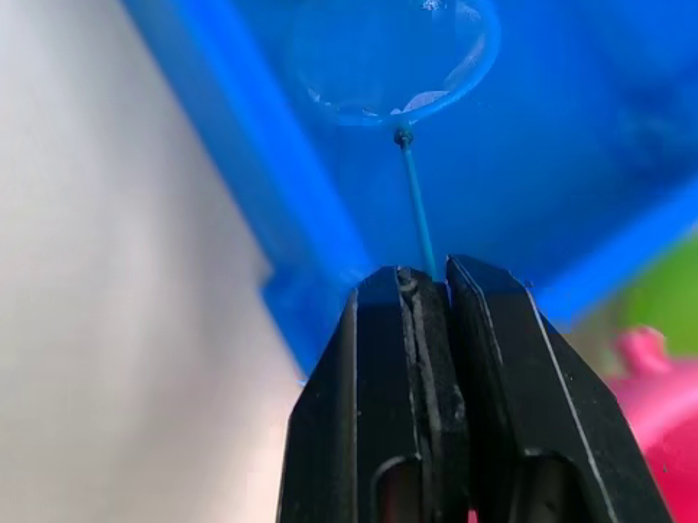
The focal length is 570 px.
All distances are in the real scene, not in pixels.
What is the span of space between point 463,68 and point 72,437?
164 millimetres

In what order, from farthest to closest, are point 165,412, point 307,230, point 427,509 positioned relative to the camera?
point 165,412, point 307,230, point 427,509

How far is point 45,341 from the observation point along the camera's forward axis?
6.34 inches

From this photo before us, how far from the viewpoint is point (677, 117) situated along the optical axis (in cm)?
21.8

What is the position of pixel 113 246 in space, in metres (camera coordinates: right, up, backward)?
(-0.069, 0.004, -0.171)

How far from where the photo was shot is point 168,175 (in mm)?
180

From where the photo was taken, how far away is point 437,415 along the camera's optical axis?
0.061 metres

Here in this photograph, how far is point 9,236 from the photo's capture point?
0.165 m

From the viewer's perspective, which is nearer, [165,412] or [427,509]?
[427,509]

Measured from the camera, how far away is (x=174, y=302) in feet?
0.567

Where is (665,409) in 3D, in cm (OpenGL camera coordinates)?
(7.4, -3.5, -12.8)

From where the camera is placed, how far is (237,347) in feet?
0.575

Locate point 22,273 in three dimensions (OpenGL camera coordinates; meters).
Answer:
(-0.091, -0.003, -0.163)

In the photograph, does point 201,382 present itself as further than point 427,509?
Yes

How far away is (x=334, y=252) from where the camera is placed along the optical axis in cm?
11.8

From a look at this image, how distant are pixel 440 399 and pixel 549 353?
0.014m

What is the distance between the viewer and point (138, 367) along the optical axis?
166 millimetres

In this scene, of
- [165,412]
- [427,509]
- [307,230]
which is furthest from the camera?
[165,412]

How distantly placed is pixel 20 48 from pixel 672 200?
0.662ft

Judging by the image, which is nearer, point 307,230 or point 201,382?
point 307,230

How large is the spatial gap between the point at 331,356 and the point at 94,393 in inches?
4.65
